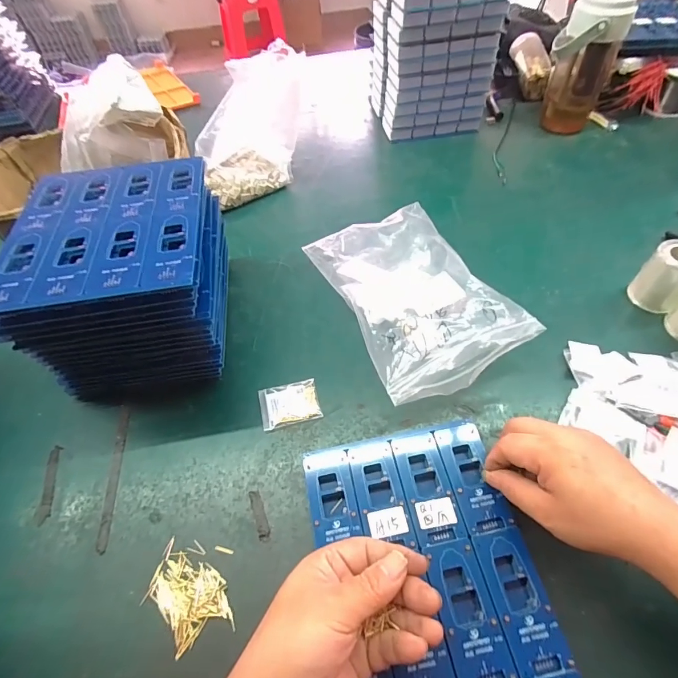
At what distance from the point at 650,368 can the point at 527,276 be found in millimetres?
167

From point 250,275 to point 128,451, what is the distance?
0.822ft

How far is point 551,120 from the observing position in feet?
2.29

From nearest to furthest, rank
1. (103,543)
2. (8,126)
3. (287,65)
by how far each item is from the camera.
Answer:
(103,543) < (287,65) < (8,126)

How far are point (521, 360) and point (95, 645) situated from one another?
1.495ft

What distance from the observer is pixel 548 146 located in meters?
0.68

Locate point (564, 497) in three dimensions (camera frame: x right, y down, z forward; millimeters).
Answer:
(153, 108, 271)

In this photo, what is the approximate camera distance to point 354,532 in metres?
0.33

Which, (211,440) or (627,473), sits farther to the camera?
(211,440)

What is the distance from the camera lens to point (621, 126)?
2.252 ft

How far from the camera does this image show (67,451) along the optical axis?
1.300 ft

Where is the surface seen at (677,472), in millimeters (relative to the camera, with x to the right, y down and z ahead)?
(288, 114, 339)

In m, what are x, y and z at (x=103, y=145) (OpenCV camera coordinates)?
(-0.312, -0.256, 0.527)

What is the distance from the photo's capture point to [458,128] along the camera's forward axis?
703 millimetres

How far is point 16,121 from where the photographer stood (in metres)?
0.72

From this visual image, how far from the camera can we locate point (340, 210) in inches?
23.92

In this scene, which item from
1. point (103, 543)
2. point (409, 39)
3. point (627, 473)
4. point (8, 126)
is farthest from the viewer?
point (8, 126)

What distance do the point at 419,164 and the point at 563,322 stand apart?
363mm

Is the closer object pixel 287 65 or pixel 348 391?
pixel 348 391

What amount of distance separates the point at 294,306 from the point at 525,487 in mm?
313

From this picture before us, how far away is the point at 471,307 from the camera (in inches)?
15.02

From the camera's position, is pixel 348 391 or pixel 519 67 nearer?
pixel 348 391

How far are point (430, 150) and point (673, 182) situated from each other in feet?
1.20
